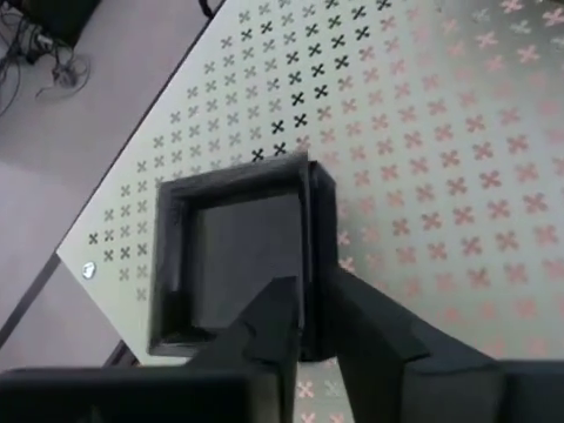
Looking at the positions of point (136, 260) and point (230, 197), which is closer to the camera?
point (230, 197)

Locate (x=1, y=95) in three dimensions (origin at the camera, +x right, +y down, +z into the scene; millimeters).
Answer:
(-1589, -656, 2104)

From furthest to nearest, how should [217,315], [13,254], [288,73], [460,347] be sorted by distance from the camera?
[13,254] → [288,73] → [217,315] → [460,347]

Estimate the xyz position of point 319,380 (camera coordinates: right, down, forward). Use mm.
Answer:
(14, 64, 143)

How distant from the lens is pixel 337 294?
3.59 inches

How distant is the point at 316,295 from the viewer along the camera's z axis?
11.3 cm

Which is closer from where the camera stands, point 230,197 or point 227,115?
point 230,197

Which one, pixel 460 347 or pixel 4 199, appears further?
pixel 4 199

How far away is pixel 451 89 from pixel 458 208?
49 mm

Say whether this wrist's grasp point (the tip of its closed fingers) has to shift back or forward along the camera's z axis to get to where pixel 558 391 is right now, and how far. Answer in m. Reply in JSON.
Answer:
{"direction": "back", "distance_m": 0.074}

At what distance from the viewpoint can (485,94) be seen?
5.75 inches

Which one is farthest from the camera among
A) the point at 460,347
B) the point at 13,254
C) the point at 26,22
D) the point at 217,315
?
the point at 26,22

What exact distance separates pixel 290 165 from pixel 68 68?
2.189 metres

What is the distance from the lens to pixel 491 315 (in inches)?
5.02

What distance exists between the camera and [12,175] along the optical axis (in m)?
1.906

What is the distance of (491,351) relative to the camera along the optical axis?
0.410 feet

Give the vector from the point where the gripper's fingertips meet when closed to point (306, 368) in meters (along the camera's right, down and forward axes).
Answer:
(0.002, 0.040, 0.036)

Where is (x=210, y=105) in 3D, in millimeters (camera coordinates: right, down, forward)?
(-37, -55, 195)

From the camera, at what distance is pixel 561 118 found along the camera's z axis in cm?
13.4

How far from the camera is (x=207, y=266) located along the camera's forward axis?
0.139 meters

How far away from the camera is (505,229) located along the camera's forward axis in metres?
0.132

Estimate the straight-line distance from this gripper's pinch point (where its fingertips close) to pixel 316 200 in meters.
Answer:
0.026

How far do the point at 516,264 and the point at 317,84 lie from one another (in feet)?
0.358

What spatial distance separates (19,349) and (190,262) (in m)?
1.935

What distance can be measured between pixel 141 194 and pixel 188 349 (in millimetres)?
102

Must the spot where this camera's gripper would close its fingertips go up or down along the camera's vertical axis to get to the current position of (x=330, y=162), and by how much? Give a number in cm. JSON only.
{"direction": "up", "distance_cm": 4.1}
